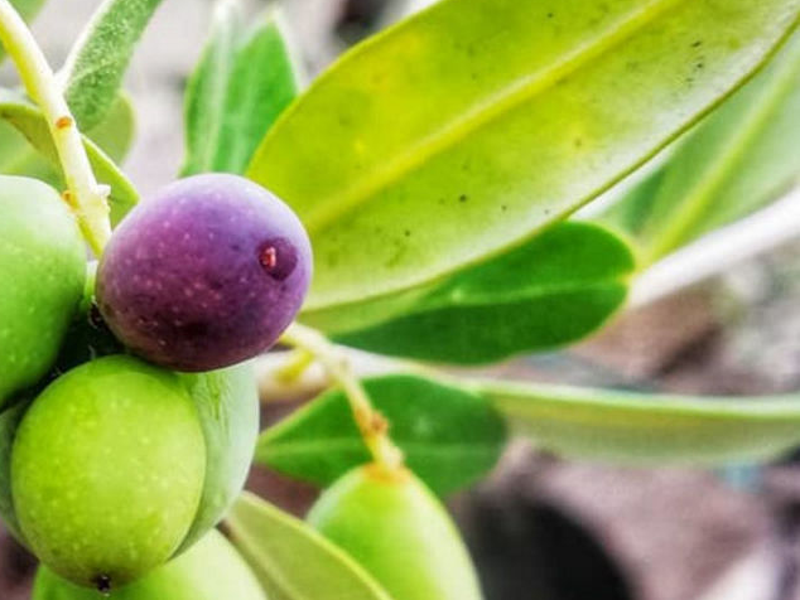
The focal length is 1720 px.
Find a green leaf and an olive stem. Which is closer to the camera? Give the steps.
Green leaf: at (515, 303), depth ≈ 14.0 cm
Olive stem: at (6, 33), depth ≈ 10.2 cm
Depths: 10.2 < 14.0
Closer: olive stem
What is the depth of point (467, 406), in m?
0.15
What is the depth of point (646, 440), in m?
0.15
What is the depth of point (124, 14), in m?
0.11
